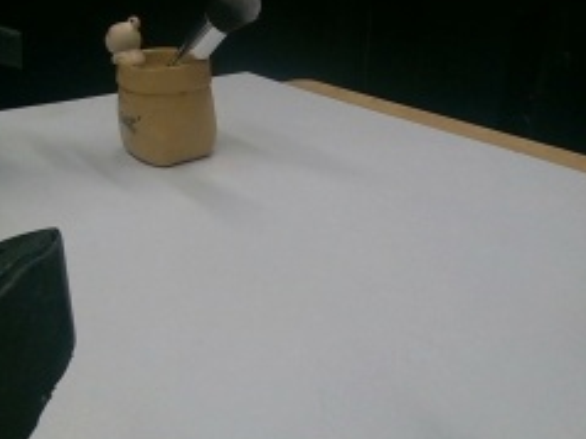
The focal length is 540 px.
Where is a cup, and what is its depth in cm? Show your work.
Location: (166, 99)
Edge pixels: (118, 109), (211, 104)
Apparent size = sqrt((211 - 118)^2 + (109 - 104)^2) = 93 px
Real size: about 7.3 cm
Distance = focal length * real size / apparent size = 540 * 7.3 / 93 = 42.4 cm
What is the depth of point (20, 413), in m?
0.07
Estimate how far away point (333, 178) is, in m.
0.40
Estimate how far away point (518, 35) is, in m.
1.49
